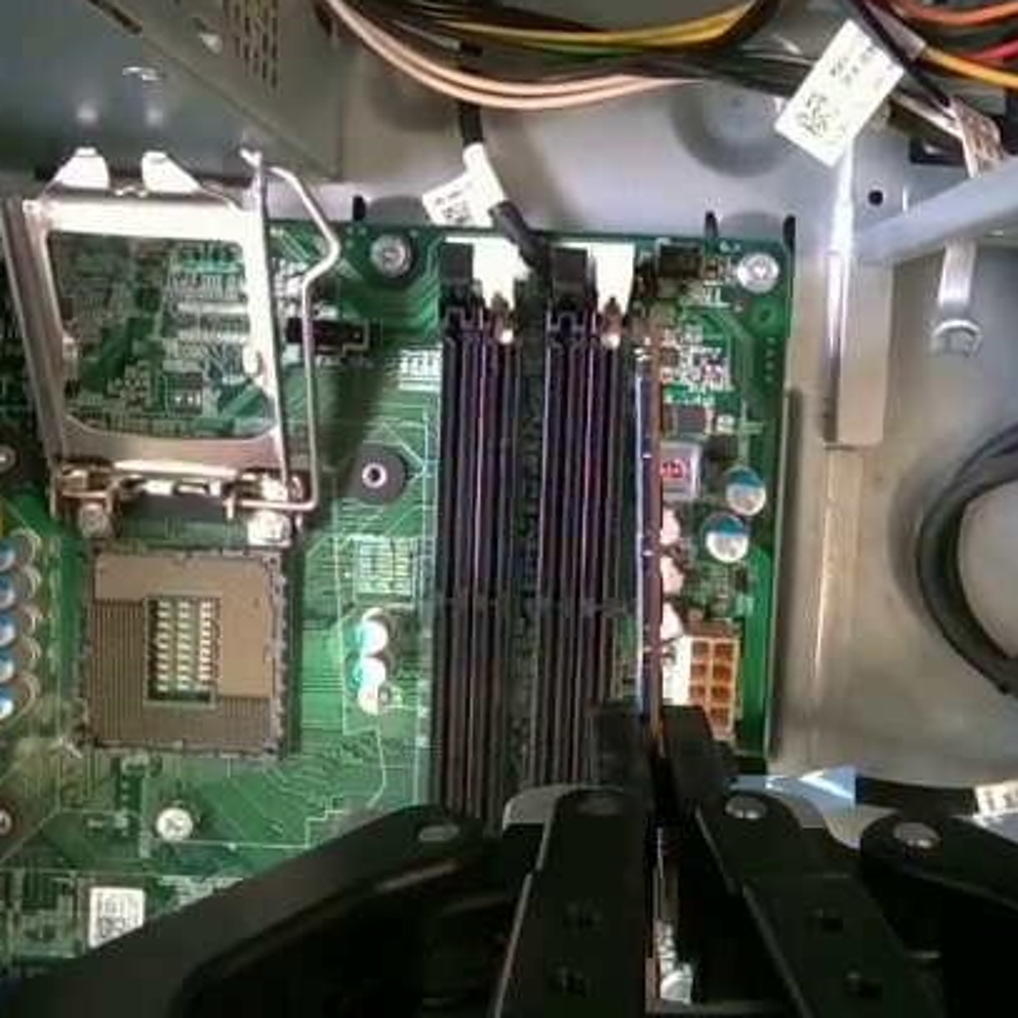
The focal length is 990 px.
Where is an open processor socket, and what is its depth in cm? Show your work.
Pixel: (176, 656)
Endpoints: (86, 649), (286, 652)
Span in the image = √((286 - 86)² + (652 - 649)²) = 200 px
Actual span ≈ 4.0 cm
Distance = focal length × actual span / span in the image = 990 × 4.0 / 200 = 19.8 cm
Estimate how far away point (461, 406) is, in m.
0.191
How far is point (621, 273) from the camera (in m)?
0.178
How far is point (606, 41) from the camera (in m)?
0.192
